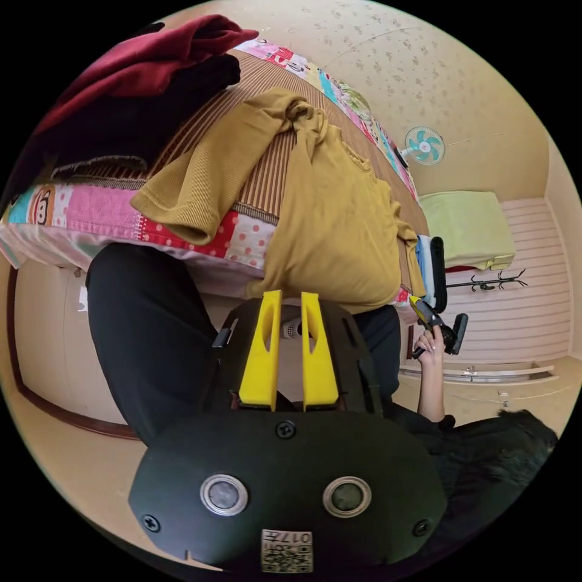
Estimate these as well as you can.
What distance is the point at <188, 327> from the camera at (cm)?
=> 18.2
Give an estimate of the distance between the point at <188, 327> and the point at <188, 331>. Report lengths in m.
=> 0.005
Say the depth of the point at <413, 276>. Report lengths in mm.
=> 651
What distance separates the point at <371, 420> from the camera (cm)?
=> 4.7
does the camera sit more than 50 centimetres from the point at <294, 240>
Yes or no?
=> no
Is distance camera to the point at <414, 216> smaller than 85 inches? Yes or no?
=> yes
